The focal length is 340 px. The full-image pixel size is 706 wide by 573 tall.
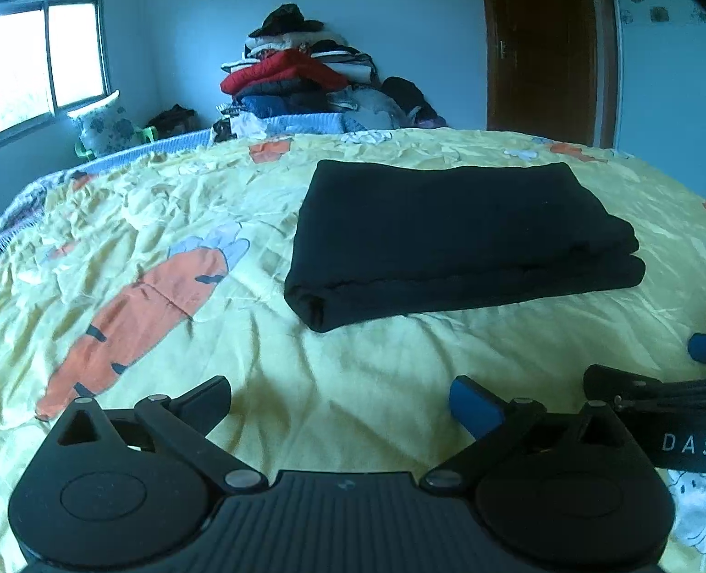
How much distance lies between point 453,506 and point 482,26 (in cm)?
268.6

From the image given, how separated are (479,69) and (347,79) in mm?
978

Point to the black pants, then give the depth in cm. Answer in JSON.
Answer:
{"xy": [459, 234], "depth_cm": 21.2}

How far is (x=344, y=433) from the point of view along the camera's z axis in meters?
0.129

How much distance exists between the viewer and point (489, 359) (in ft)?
0.503

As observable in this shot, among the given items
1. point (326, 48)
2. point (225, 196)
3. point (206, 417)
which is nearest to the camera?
point (206, 417)

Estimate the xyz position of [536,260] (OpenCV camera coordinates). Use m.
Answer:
(0.108, -0.016, 0.183)

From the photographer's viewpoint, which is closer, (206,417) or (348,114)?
(206,417)

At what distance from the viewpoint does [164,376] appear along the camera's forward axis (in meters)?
0.158

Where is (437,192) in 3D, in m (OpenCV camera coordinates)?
(0.070, -0.078, 0.272)

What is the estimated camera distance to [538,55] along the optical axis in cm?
176.9

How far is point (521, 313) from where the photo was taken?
0.178 meters

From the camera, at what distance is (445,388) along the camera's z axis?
0.143 metres

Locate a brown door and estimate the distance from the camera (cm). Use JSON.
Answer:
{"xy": [541, 61], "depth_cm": 179.0}

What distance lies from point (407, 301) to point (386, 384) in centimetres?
5.0

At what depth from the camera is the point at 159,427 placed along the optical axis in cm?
7.2

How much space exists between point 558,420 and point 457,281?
0.352ft

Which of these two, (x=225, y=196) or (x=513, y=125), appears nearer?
(x=225, y=196)

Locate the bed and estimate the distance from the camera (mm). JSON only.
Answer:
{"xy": [349, 358], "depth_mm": 161}

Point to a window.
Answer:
[42, 66]

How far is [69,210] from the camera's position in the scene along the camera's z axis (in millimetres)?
456
